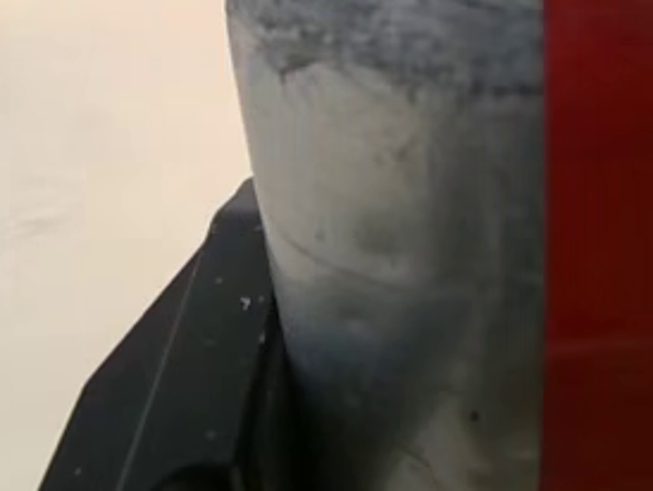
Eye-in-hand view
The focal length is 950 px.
Work out how far the spot at <520, 368> is from the camera's viewpoint.
a. 19.0 centimeters
b. 5.6 centimeters
c. 3.1 centimeters
d. 10.4 centimeters
-> b
How far does the camera sit from the spot at <218, 230>?
a. 14.8 centimeters
b. 7.8 centimeters
c. 28.2 centimeters
d. 53.6 centimeters
-> b
what depth is the spot at <554, 384> at
a. 0.6 centimeters
b. 5.6 centimeters
c. 2.6 centimeters
d. 1.2 centimeters
-> b
So how far is the spot at <232, 8> from the spot at <444, 303>?
a. 1.3 centimeters
b. 4.1 centimeters
c. 2.4 centimeters
-> c
